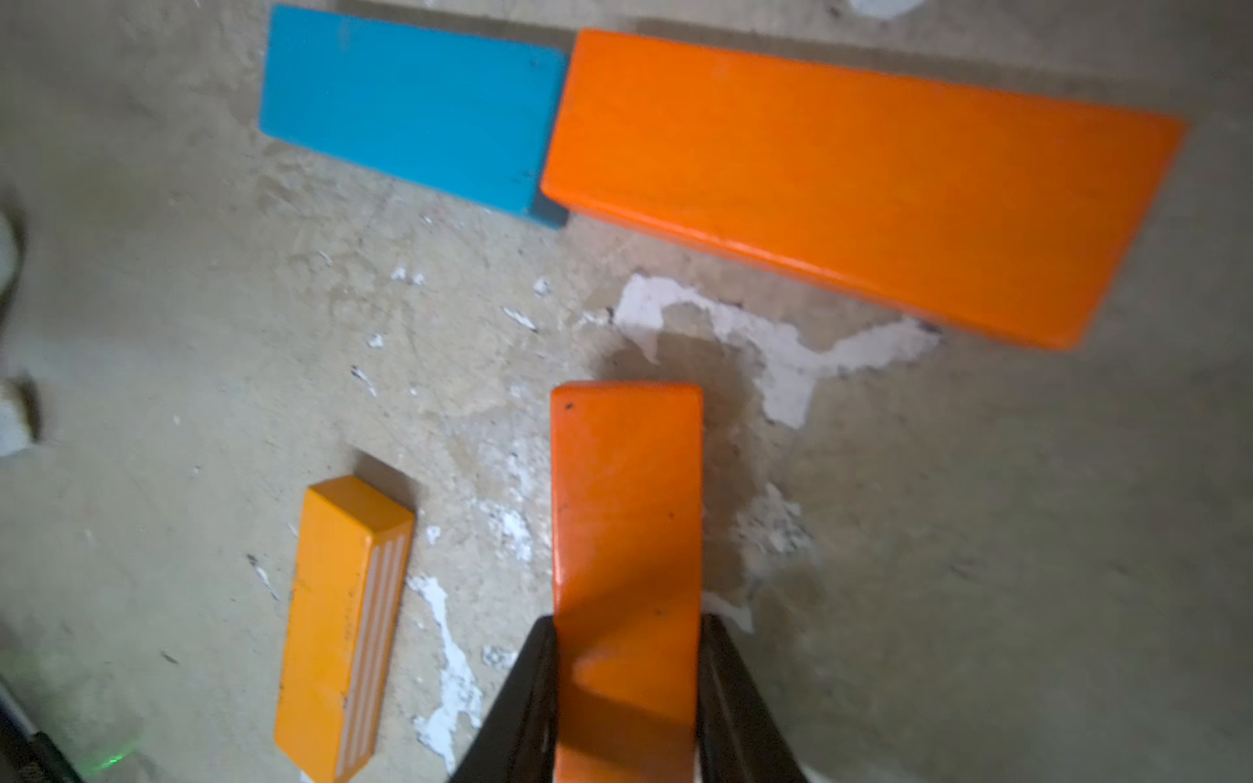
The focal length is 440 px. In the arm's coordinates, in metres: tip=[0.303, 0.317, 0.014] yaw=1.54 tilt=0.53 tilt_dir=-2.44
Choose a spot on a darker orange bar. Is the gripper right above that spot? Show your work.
Darker orange bar: at (627, 501)
Spot straight below the gripper: (625, 640)
Offset right in the picture ≈ 0.004 m
Offset up in the picture ≈ 0.032 m
Picture right, in the arm's axes = (cos(yaw), sin(yaw)) = (cos(1.54), sin(1.54)) = (0.031, 1.000)
Picture up, in the arm's axes = (-sin(yaw), cos(yaw)) = (-1.000, 0.031)
Move = offset right × picture right + offset up × picture up = 0.004 × (0.031, 1.000) + 0.032 × (-1.000, 0.031) = (-0.032, 0.005) m
New position = tip + move = (0.303, 0.317) + (-0.032, 0.005) = (0.271, 0.322) m
Length of the move = √((-0.032)² + 0.005²) = 0.032 m
Lined up (within 0.02 m)? 0.032 ≥ 0.02, so no
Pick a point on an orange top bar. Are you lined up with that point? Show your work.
Orange top bar: at (862, 183)
Spot straight below the gripper: (625, 640)
Offset right in the picture ≈ 0.041 m
Offset up in the picture ≈ 0.082 m
Picture right, in the arm's axes = (cos(yaw), sin(yaw)) = (cos(1.54), sin(1.54)) = (0.031, 1.000)
Picture up, in the arm's axes = (-sin(yaw), cos(yaw)) = (-1.000, 0.031)
Move = offset right × picture right + offset up × picture up = 0.041 × (0.031, 1.000) + 0.082 × (-1.000, 0.031) = (-0.081, 0.044) m
New position = tip + move = (0.303, 0.317) + (-0.081, 0.044) = (0.222, 0.361) m
Length of the move = √((-0.081)² + 0.044²) = 0.092 m
Lined up (within 0.02 m)? 0.092 ≥ 0.02, so no
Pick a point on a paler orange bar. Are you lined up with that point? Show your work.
Paler orange bar: at (346, 624)
Spot straight below the gripper: (625, 640)
Offset right in the picture ≈ -0.080 m
Offset up in the picture ≈ -0.011 m, after correcting for the viewing angle (in raw pixels, the point is above the landing spot)
Picture right, in the arm's axes = (cos(yaw), sin(yaw)) = (cos(1.54), sin(1.54)) = (0.031, 1.000)
Picture up, in the arm's axes = (-sin(yaw), cos(yaw)) = (-1.000, 0.031)
Move = offset right × picture right + offset up × picture up = -0.080 × (0.031, 1.000) + (-0.011) × (-1.000, 0.031) = (0.009, -0.080) m
New position = tip + move = (0.303, 0.317) + (0.009, -0.080) = (0.312, 0.237) m
Length of the move = √(0.009² + (-0.080)²) = 0.081 m
Lined up (within 0.02 m)? 0.081 ≥ 0.02, so no
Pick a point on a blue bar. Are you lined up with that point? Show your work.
Blue bar: at (413, 108)
Spot straight below the gripper: (625, 640)
Offset right in the picture ≈ -0.047 m
Offset up in the picture ≈ 0.108 m
Picture right, in the arm's axes = (cos(yaw), sin(yaw)) = (cos(1.54), sin(1.54)) = (0.031, 1.000)
Picture up, in the arm's axes = (-sin(yaw), cos(yaw)) = (-1.000, 0.031)
Move = offset right × picture right + offset up × picture up = -0.047 × (0.031, 1.000) + 0.108 × (-1.000, 0.031) = (-0.109, -0.044) m
New position = tip + move = (0.303, 0.317) + (-0.109, -0.044) = (0.194, 0.273) m
Length of the move = √((-0.109)² + (-0.044)²) = 0.118 m
Lined up (within 0.02 m)? 0.118 ≥ 0.02, so no
